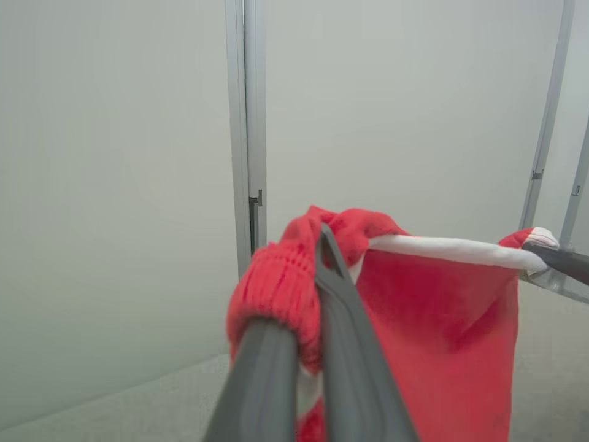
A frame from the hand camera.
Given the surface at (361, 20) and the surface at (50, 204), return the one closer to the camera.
The surface at (50, 204)
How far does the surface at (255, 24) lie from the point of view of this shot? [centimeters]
50.8cm
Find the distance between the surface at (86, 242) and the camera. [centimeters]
49.5cm
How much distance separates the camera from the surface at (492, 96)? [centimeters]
79.9cm
